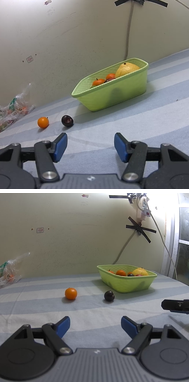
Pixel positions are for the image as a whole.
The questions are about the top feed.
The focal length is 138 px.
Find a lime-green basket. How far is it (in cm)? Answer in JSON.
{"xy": [123, 93], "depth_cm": 26.0}
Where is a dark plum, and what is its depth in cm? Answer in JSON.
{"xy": [67, 121], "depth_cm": 27.7}
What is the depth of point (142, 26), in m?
0.408
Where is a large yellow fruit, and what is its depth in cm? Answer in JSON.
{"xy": [126, 68], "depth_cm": 26.4}
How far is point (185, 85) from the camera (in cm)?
20.9
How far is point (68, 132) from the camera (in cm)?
26.5
